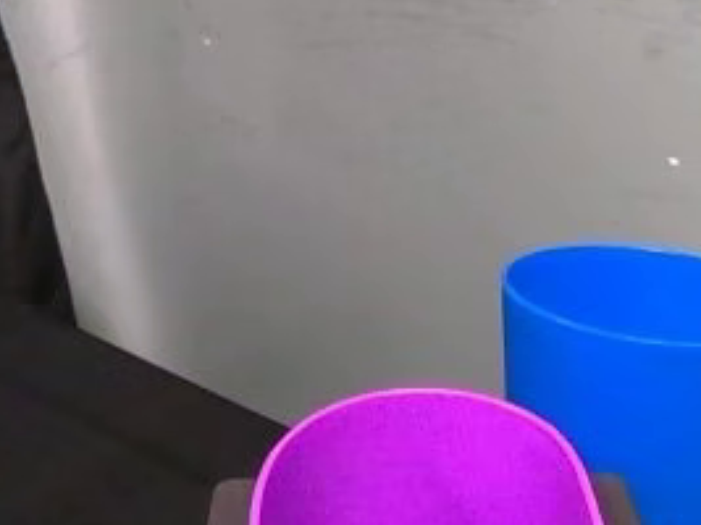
Query: At what distance from the camera does the blue cup @ (662, 389) appear?
a. 1 inch b. 2 inches c. 8 inches d. 4 inches
Result: c
Query: So how far away from us is the spot at (339, 101) in this picture?
a. 17 inches b. 10 inches c. 31 inches
Result: c
Query: What's the z-distance of the spot at (221, 66) from the camera?
a. 49 inches b. 17 inches c. 34 inches d. 24 inches
Result: c
Query: Tell me the distance from the viewpoint to the spot at (292, 515).
a. 14 inches b. 29 inches c. 7 inches
Result: c
Query: Along the camera's viewing axis, how much farther is the spot at (143, 350) than the spot at (164, 458)?
a. 49 inches b. 26 inches
Result: b
Query: How far does the spot at (38, 326) lie from the point of view of this shot?
a. 12 inches b. 23 inches
Result: b
Query: What depth would a depth sensor at the camera report for the spot at (463, 224)?
a. 131 inches b. 15 inches c. 63 inches d. 30 inches
Result: d
Query: how far is the spot at (143, 350) from the blue cup @ (662, 389) in real life
a. 39 inches b. 61 inches c. 15 inches d. 24 inches
Result: a
